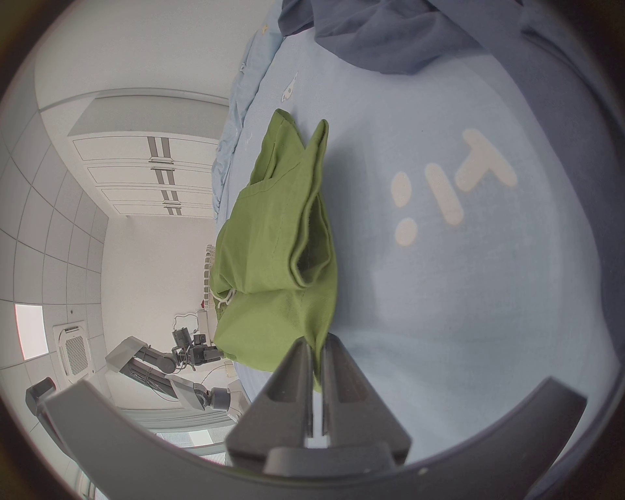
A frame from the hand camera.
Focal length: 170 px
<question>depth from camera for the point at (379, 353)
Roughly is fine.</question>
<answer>7 cm.</answer>
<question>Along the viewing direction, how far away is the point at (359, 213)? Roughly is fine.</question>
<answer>9 cm.</answer>
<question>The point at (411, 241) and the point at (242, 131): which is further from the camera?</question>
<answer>The point at (242, 131).</answer>
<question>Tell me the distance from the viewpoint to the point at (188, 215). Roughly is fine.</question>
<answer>213 cm.</answer>
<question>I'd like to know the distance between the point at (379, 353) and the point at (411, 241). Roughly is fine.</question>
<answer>6 cm.</answer>
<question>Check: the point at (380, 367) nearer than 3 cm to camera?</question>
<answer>No.</answer>
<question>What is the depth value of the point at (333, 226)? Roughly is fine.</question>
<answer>10 cm.</answer>
